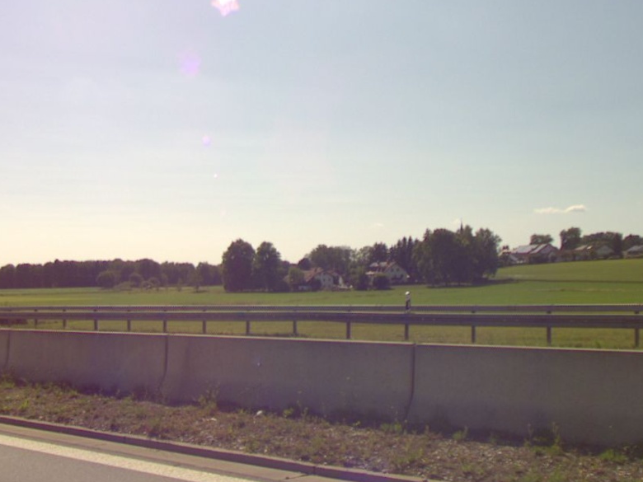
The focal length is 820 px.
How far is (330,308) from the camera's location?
24410 mm

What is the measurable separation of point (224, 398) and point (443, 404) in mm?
2637

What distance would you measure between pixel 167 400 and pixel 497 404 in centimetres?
413

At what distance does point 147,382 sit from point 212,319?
1698 cm

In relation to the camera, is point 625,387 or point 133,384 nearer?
point 625,387

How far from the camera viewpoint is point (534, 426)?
7.26m

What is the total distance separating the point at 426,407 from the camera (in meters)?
7.94

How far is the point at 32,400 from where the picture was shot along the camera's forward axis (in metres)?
10.5

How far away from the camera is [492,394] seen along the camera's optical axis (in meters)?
7.65

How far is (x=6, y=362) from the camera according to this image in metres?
12.1

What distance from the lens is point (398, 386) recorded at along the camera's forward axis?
27.0 feet

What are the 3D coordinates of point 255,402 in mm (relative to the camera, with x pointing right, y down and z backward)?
(-745, 1749, -9075)

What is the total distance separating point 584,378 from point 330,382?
8.46 feet

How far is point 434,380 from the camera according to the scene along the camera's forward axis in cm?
801

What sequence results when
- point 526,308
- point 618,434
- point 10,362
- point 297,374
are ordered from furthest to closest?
point 526,308 → point 10,362 → point 297,374 → point 618,434

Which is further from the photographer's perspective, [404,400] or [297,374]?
[297,374]

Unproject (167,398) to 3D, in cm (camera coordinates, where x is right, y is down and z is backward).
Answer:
(-188, 186, -983)

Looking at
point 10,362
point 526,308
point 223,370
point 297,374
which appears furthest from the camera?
point 526,308

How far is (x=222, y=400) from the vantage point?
30.2 ft

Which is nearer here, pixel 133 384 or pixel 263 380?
pixel 263 380

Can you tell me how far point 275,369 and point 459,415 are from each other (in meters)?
2.28

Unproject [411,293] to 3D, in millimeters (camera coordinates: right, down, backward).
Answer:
(2405, 1404, -22759)

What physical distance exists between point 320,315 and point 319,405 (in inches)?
623
